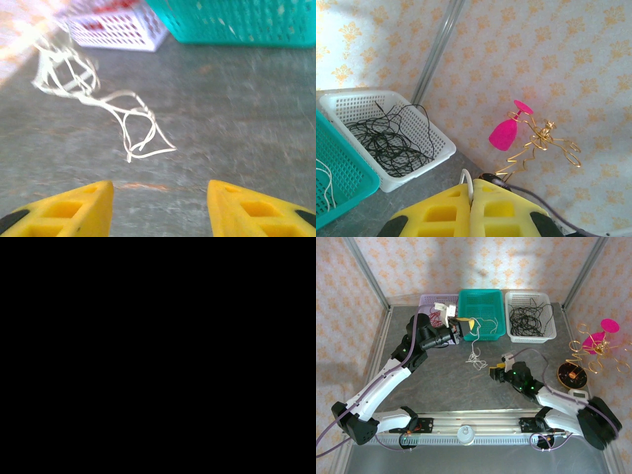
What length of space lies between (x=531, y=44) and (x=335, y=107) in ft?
2.117

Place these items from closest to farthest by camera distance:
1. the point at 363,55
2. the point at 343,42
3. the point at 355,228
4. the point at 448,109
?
the point at 355,228, the point at 343,42, the point at 363,55, the point at 448,109

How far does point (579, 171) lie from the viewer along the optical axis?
26.29 inches

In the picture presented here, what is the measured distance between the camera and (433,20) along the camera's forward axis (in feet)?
2.340

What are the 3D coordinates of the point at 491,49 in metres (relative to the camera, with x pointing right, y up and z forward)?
(0.072, 0.258, 0.720)

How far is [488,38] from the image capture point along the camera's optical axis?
2.342ft

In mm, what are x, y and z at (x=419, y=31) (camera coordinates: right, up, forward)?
(-189, 313, 694)

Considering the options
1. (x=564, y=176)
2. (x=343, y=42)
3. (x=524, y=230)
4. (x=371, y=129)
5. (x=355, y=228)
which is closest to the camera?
(x=524, y=230)

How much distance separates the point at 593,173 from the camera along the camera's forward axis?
649 millimetres

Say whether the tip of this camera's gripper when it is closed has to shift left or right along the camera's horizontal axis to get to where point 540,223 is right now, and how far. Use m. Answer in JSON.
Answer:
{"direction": "right", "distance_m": 0.019}

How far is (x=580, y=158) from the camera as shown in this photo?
65.8cm

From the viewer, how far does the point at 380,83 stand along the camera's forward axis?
0.708 m

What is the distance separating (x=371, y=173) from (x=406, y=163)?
0.196 meters

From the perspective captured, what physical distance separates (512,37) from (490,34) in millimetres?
85

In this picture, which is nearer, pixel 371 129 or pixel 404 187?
pixel 404 187

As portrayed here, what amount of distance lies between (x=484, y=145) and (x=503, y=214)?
0.754 metres

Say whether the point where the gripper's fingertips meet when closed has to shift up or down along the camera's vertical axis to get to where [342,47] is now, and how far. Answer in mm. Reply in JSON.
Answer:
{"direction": "up", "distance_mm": 228}

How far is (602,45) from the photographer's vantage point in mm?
564

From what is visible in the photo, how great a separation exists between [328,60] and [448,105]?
1.502ft

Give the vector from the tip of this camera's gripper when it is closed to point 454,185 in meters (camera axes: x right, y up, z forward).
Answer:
(-0.059, -0.185, 0.548)

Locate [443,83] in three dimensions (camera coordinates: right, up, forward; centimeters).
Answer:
(-12.2, 15.4, 84.8)

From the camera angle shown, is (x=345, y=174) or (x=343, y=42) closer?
(x=345, y=174)

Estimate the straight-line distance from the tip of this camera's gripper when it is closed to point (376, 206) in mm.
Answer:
476

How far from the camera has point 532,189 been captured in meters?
0.759

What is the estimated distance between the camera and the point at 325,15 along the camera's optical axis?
0.448 meters

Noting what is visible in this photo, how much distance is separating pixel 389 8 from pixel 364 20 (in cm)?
8.2
